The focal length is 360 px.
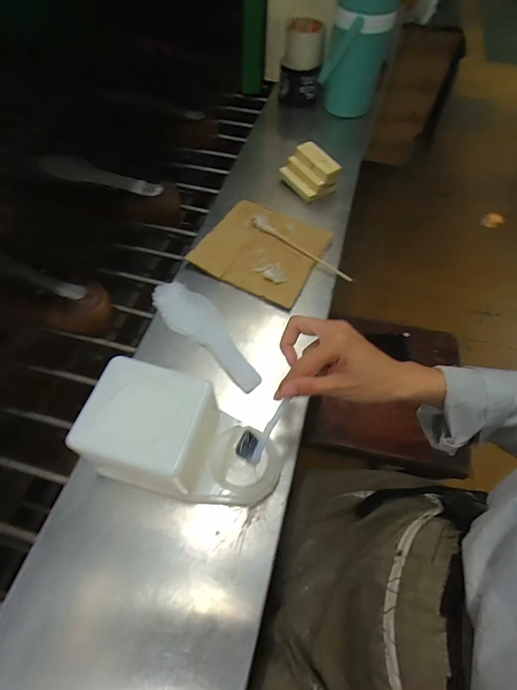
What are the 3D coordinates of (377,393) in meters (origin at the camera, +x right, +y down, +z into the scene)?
(0.114, 0.047, 0.349)

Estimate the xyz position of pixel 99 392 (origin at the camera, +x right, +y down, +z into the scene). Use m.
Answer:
(-0.149, 0.044, 0.342)

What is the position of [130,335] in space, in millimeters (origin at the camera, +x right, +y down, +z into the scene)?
(-302, -23, 858)

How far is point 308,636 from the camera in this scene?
43.8 centimetres

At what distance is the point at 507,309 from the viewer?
5.331 ft

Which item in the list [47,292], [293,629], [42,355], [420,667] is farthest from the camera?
[42,355]

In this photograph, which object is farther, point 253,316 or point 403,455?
point 403,455

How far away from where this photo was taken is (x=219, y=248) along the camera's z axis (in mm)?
569

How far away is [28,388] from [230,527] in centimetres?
46.8

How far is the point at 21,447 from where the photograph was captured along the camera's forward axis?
2.097ft

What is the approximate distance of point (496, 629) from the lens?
239 millimetres

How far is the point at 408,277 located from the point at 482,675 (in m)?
1.678

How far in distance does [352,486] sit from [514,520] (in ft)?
0.950

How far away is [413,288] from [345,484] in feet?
4.746

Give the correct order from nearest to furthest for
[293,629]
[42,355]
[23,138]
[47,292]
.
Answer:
[293,629]
[47,292]
[42,355]
[23,138]

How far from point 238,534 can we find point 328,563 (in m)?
0.168

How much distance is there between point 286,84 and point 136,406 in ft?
2.629

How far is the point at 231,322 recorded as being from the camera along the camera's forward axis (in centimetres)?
51.1

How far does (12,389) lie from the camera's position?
0.631 metres

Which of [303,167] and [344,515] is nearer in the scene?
[344,515]

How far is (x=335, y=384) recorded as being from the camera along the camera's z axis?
1.124ft

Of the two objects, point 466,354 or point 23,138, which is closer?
point 23,138

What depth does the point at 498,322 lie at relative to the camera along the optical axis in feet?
5.191
